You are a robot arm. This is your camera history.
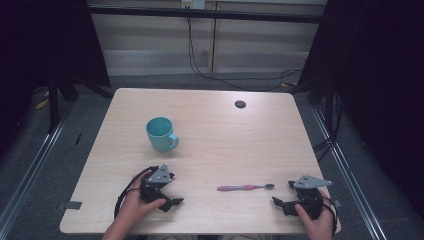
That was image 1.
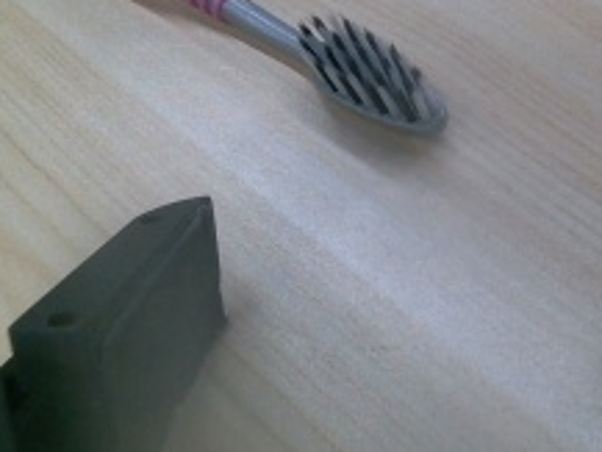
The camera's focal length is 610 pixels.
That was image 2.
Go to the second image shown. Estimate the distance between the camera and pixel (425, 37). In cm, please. The photo places pixel (425, 37) at a depth of 13.0 cm.
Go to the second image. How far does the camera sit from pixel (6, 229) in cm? The photo places pixel (6, 229) at a depth of 12.4 cm.
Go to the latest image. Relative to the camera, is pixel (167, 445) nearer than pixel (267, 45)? Yes.
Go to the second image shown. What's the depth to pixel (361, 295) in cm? From the lens, pixel (361, 295) is about 10.8 cm away.
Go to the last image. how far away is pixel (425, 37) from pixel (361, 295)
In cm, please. The direct distance between pixel (361, 295) and pixel (425, 37) works out to 6.1 cm.
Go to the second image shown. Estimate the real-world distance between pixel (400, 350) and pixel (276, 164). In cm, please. Between pixel (400, 350) and pixel (276, 164), the distance is 4.4 cm.
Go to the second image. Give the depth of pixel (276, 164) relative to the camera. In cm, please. Pixel (276, 164) appears at a camera distance of 12.1 cm.
